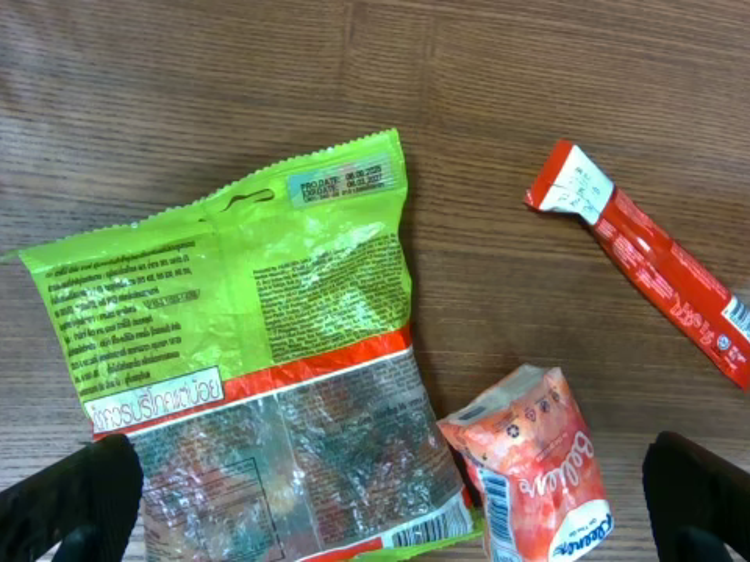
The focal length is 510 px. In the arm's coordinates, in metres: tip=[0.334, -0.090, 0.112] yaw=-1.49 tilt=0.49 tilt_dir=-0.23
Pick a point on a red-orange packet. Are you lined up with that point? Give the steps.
Red-orange packet: pixel (722, 325)
Where the gripper would land: (351, 374)
Gap right in the image ≈ 0.180 m
Gap up in the image ≈ 0.016 m
Image right, in the arm's axes = (cos(yaw), sin(yaw)) = (cos(-1.49), sin(-1.49)) = (0.081, -0.997)
Image up, in the arm's axes = (-sin(yaw), cos(yaw)) = (0.997, 0.081)
Move = gap right × image right + gap up × image up = 0.180 × (0.081, -0.997) + 0.016 × (0.997, 0.081) = (0.031, -0.178) m
Target = tip + move = (0.334, -0.090) + (0.031, -0.178) = (0.365, -0.268) m
Length of the move = √(0.031² + (-0.178)²) = 0.181 m
Lined up (within 0.02 m)? 0.181 ≥ 0.02, so no
